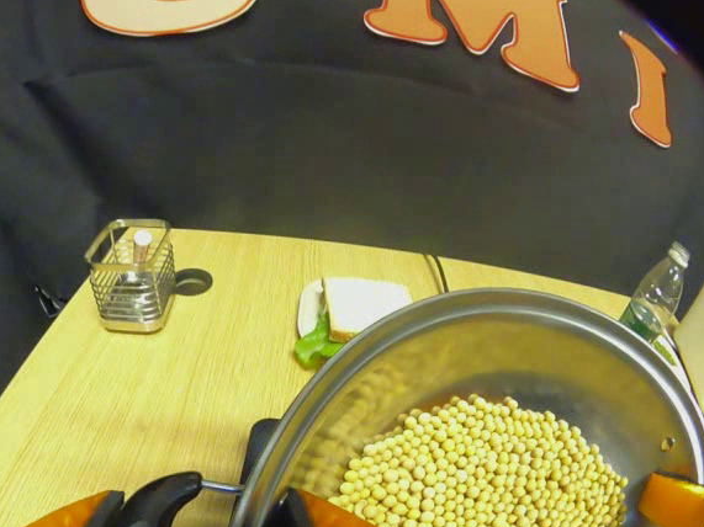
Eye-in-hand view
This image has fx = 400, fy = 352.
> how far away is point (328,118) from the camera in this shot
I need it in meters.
0.52
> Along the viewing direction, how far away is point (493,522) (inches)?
6
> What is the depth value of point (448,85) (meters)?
0.49
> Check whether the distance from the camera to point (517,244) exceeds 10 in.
yes
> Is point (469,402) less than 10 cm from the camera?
no
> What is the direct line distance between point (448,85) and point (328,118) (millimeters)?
185
